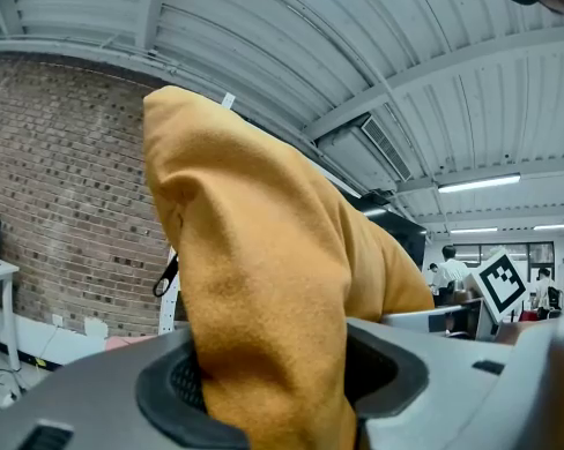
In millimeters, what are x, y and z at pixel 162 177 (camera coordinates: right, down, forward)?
(-64, -27, 83)

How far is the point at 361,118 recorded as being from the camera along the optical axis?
1.597m

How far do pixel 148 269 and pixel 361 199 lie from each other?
159.1 cm

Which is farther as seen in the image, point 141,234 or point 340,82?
point 340,82

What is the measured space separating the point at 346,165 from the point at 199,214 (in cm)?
246.7

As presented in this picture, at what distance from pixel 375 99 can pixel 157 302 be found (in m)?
2.481

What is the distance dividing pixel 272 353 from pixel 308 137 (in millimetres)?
2271

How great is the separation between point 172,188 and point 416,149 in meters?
2.863

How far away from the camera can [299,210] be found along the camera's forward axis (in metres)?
0.092

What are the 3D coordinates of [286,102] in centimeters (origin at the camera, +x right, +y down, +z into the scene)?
(4.1, -139.6, 177.5)

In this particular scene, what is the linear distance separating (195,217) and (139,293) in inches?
55.76

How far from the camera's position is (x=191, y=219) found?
0.080 meters

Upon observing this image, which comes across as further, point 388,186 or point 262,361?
point 388,186

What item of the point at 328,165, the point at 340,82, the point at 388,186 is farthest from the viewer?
the point at 388,186

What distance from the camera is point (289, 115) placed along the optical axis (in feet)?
6.472

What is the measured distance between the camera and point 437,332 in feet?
0.468

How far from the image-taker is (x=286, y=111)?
75.23 inches

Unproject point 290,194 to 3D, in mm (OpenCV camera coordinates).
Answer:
(5, -16, 93)

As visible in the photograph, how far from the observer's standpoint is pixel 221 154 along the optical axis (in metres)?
0.087

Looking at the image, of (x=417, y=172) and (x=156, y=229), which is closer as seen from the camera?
(x=156, y=229)

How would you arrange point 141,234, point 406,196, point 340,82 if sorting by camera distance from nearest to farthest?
1. point 141,234
2. point 340,82
3. point 406,196

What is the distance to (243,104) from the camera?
1498 millimetres

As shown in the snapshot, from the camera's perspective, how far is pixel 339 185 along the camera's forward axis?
129.6 cm
